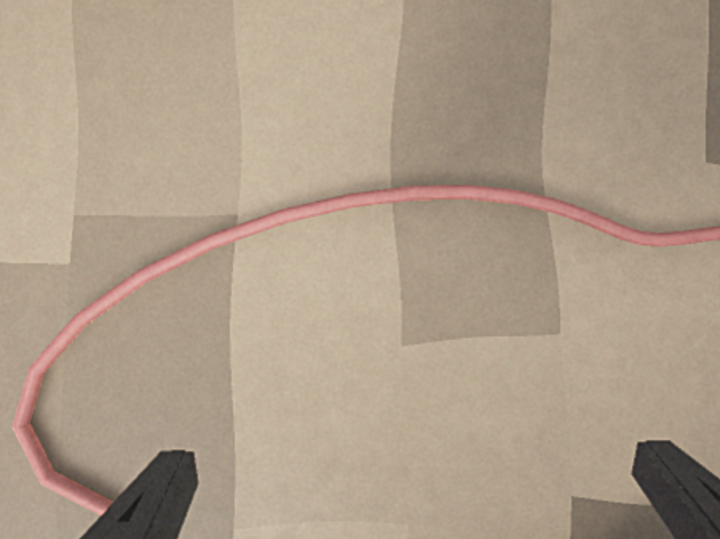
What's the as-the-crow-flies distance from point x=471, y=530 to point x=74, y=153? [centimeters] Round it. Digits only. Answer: 18
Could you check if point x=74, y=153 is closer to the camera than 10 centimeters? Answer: Nope.
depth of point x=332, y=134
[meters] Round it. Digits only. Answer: 0.18
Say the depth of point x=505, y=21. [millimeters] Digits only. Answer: 182
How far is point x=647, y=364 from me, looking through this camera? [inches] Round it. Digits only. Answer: 7
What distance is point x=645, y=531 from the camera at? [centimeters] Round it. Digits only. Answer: 18
